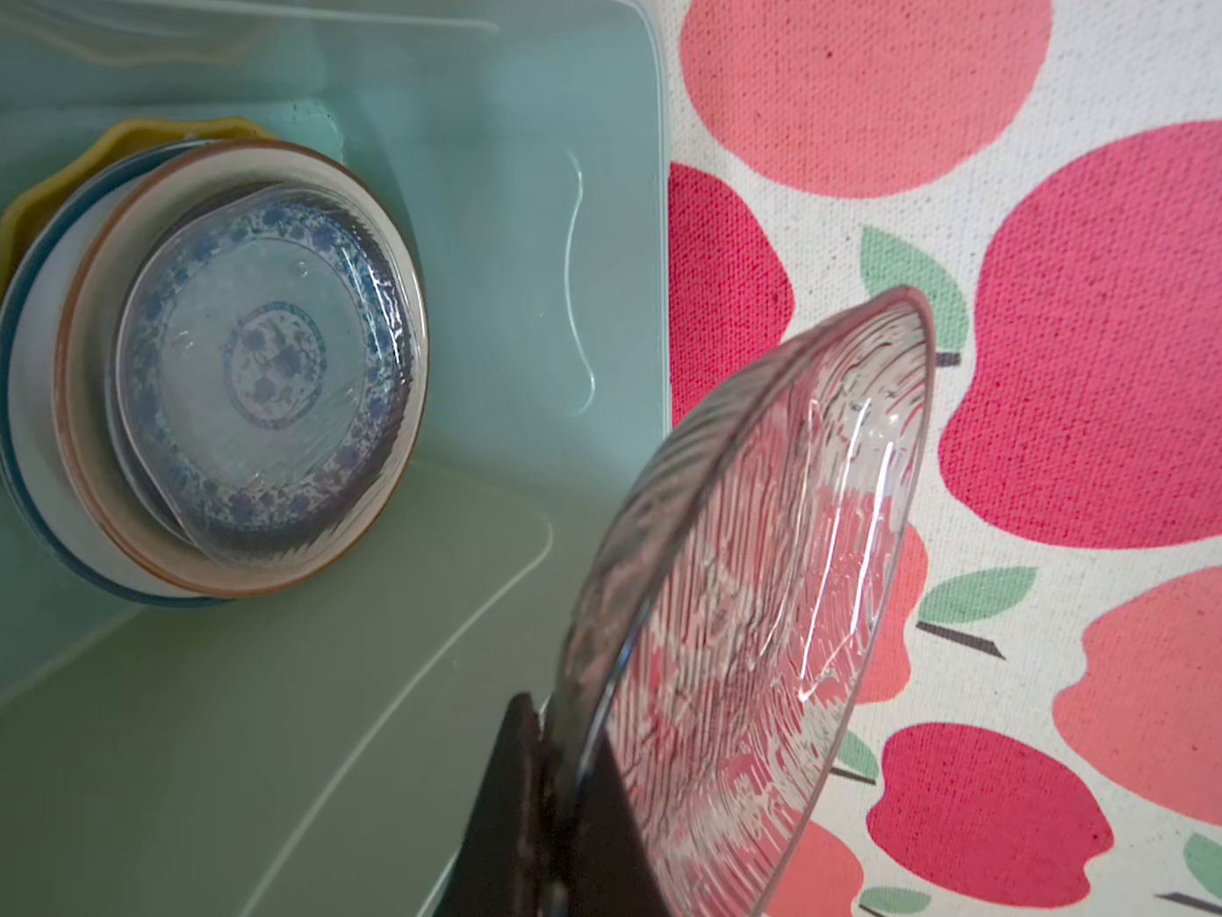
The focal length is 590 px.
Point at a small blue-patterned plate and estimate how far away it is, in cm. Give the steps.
Pixel: (272, 337)
Opposite edges: (245, 196), (300, 561)
Apparent size = √((300 - 245)² + (561 - 196)²) = 369 px
Physical size ≈ 15.2 cm
Distance = focal length · physical size / apparent size = 590 · 15.2 / 369 = 24.3 cm
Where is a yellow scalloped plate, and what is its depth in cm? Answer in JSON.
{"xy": [26, 216], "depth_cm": 21.1}
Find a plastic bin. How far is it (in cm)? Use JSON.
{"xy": [231, 761], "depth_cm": 21.3}
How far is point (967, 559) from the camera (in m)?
0.32
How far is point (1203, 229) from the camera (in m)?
0.22
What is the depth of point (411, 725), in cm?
22.4
